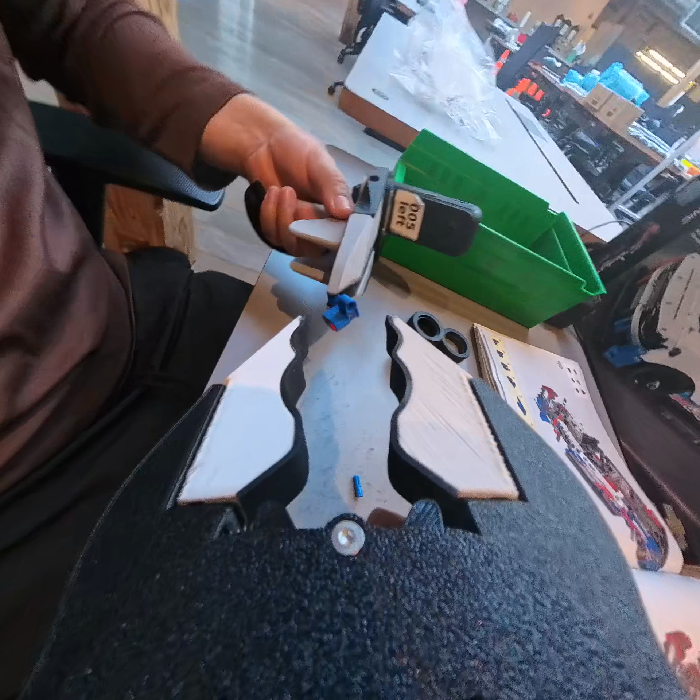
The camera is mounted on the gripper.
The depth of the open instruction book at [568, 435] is 0.337 m.
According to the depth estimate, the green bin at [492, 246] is 0.356 m from the camera.
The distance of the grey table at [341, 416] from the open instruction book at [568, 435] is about 0.273 m.
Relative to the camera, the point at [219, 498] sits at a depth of 0.062 m.
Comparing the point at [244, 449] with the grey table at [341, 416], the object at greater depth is the grey table at [341, 416].
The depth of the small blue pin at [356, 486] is 0.228 m.
